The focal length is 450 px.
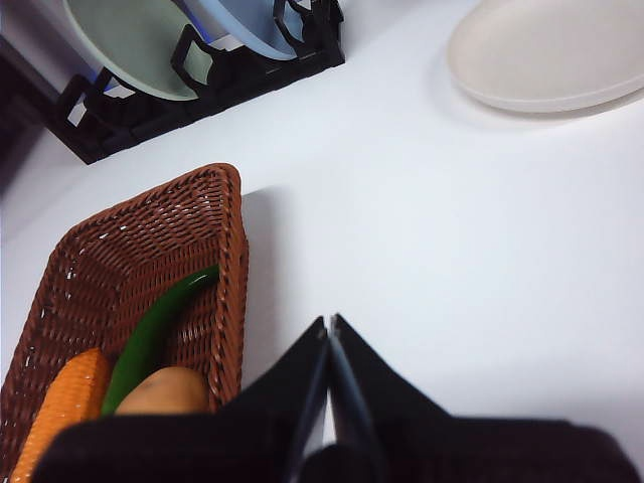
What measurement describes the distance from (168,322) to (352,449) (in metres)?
0.295

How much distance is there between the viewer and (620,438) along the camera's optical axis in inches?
8.62

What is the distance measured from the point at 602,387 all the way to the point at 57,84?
0.894 metres

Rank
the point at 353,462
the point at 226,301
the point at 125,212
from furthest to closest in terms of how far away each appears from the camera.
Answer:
the point at 125,212 > the point at 226,301 > the point at 353,462

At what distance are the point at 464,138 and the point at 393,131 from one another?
7.1cm

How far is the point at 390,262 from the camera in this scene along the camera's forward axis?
33.9 cm

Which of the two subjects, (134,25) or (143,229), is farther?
(134,25)

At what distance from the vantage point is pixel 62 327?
38.0 centimetres

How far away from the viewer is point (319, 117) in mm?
495

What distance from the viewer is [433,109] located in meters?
0.425

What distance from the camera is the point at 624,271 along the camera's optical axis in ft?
0.871

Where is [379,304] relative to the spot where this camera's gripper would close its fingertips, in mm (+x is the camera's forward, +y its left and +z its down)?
(197, -34, 16)

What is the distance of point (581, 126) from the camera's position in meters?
0.341

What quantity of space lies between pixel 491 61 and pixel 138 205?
347mm

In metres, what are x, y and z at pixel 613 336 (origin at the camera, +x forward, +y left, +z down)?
(0.248, -0.154, 0.052)

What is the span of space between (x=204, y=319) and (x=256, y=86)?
0.330m

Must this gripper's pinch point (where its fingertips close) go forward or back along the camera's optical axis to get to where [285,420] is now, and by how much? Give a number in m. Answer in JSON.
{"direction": "back", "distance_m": 0.055}

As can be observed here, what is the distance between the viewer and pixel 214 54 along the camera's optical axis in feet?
2.043

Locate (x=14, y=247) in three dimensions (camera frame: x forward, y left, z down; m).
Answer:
(0.602, 0.417, 0.009)

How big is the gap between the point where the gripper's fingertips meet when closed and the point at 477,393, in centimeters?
16.9

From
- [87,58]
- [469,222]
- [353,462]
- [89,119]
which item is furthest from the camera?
[87,58]

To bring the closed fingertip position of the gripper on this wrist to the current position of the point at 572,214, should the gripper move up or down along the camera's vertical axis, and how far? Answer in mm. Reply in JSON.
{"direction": "up", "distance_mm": 46}

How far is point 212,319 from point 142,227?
0.126 metres

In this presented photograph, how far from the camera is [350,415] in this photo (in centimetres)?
9.4

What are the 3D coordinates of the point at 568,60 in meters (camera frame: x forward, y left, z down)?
(0.381, -0.199, -0.150)

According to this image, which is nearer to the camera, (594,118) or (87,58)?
(594,118)
